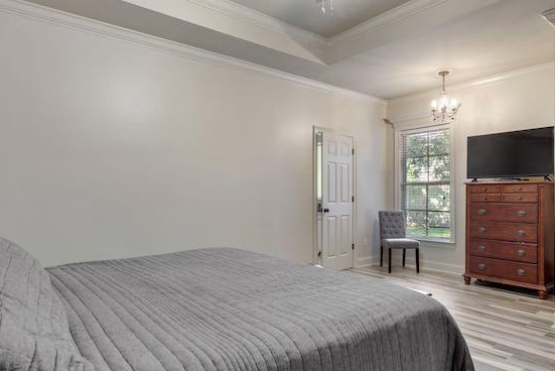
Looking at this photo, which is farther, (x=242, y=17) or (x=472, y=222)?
(x=472, y=222)

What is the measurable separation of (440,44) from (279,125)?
2.06 meters

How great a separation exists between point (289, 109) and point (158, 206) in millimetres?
2166

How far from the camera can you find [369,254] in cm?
578

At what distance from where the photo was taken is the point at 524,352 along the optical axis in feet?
8.37

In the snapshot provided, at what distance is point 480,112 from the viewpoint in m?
4.91

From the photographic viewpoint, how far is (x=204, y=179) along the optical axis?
4.00 m

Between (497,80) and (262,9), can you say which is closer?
(262,9)

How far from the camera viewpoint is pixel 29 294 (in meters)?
1.07

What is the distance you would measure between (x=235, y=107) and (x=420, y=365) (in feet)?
11.5

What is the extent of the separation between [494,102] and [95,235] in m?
5.09

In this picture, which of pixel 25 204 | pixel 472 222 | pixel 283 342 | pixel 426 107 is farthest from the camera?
pixel 426 107

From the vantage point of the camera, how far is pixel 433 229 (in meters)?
5.45

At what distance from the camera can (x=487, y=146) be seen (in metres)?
4.58

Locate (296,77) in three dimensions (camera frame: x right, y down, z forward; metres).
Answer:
(0.26, -1.46, 4.83)

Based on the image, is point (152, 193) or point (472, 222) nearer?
point (152, 193)

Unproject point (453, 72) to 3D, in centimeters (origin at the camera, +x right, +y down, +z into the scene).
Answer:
(230, -147, 462)

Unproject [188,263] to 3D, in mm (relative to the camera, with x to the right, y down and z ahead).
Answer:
(-539, 476, 2179)

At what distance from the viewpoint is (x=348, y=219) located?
215 inches

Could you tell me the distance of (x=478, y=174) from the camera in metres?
4.66

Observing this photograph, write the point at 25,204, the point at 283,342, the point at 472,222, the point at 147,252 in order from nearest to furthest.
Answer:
the point at 283,342
the point at 25,204
the point at 147,252
the point at 472,222

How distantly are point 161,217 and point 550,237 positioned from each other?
4333mm

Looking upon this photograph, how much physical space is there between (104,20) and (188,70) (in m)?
0.90
